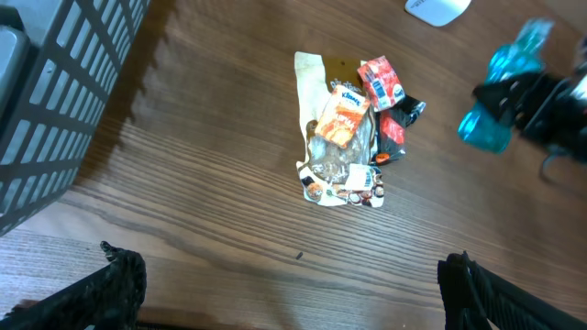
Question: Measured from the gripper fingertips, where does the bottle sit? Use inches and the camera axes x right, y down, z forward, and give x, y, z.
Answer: (10.4, -6.3, 9.9)

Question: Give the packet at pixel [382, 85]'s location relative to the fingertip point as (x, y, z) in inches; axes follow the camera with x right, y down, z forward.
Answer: (5.0, -5.9, 13.2)

